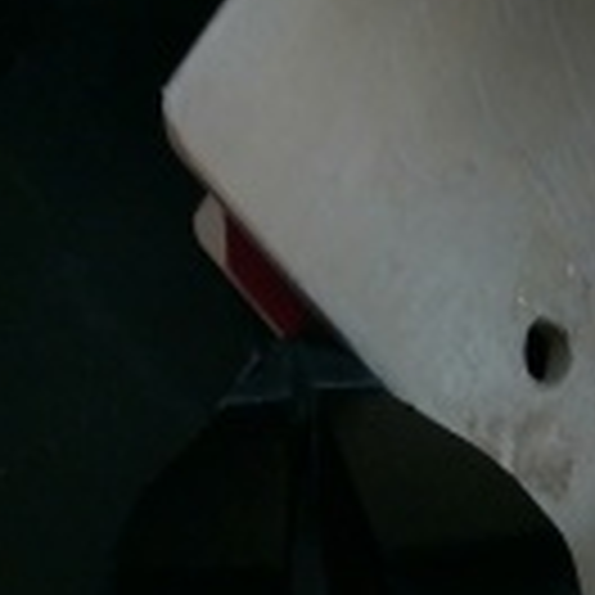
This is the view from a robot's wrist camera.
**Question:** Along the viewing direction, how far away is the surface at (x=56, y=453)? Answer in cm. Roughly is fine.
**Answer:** 23 cm

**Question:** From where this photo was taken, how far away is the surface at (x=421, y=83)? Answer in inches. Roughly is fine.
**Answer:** 5 in

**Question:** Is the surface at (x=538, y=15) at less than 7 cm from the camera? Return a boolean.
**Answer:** False

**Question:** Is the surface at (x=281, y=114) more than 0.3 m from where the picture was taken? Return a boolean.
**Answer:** False

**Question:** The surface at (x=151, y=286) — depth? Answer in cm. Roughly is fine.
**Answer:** 24 cm

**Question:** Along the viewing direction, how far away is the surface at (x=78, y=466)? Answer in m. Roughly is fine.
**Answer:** 0.23 m

